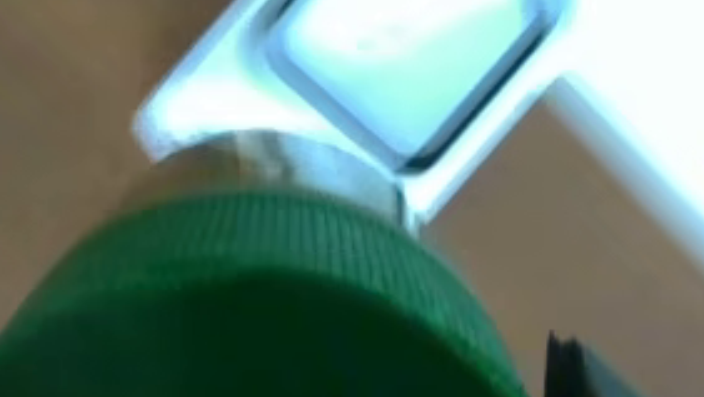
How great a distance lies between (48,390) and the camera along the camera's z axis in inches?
2.80

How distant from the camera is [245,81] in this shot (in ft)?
0.823

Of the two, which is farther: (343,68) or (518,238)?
(518,238)

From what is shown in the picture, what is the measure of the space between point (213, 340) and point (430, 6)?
7.98 inches

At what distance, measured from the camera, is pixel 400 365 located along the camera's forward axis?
0.074m

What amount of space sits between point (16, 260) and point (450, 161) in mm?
153

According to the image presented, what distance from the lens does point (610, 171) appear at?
0.375m

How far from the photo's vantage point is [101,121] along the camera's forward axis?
0.962 feet

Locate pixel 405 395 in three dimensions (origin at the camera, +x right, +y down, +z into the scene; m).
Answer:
(0.004, 0.017, 0.075)

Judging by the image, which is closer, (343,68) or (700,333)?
(343,68)

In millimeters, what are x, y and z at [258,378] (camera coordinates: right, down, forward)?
(-8, 16, 73)

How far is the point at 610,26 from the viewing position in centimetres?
33.3

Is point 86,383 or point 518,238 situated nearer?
point 86,383

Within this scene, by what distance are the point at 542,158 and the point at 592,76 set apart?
0.137ft

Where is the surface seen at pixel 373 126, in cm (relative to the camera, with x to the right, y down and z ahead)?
(0.6, -2.3, 25.9)

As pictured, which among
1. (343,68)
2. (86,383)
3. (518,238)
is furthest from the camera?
(518,238)

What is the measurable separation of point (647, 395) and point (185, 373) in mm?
332

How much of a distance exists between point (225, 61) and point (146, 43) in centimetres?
6.9

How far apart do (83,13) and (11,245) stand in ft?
0.300

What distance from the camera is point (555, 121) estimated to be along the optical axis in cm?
36.8

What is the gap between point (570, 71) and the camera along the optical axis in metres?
0.369

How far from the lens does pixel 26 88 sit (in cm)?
28.4

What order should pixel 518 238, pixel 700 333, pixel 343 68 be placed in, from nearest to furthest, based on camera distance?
1. pixel 343 68
2. pixel 518 238
3. pixel 700 333
